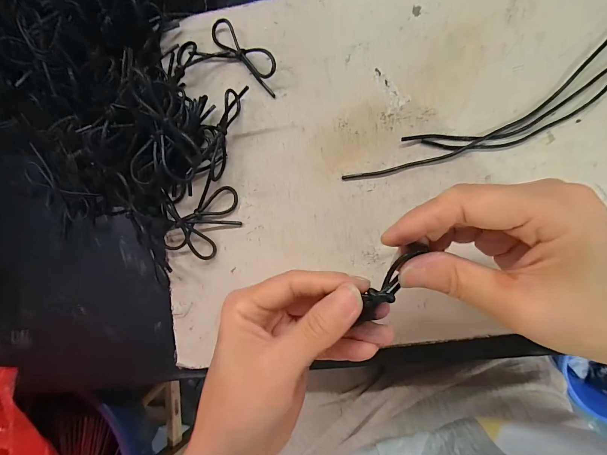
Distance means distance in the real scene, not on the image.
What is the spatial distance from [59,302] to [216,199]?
195 millimetres

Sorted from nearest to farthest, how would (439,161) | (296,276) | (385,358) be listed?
(296,276), (439,161), (385,358)

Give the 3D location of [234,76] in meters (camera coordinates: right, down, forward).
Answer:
(-0.059, -0.128, 0.251)

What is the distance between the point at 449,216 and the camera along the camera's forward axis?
132 millimetres

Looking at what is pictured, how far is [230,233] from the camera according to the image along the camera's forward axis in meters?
0.240

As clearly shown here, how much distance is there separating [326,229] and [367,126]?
0.292ft

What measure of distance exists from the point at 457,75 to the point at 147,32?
0.804 feet

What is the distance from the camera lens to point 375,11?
0.239 metres

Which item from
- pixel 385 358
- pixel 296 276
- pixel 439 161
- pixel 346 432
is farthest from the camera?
pixel 385 358

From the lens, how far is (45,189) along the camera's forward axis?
280mm

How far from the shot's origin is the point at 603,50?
0.699 ft

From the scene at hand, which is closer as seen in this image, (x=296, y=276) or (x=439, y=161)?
(x=296, y=276)

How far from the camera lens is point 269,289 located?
0.163m

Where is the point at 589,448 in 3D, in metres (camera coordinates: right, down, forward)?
(0.197, 0.153, 0.203)

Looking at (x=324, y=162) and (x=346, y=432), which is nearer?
(x=324, y=162)

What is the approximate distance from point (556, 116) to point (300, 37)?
20.6cm

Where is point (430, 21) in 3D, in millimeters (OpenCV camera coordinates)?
(101, -164, 234)

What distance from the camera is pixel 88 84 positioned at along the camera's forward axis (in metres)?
0.236

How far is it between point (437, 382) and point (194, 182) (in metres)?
0.325

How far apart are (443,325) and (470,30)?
228 mm

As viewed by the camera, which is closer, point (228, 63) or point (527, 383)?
point (228, 63)

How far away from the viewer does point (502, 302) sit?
0.430 ft

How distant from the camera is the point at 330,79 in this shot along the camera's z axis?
0.242 meters
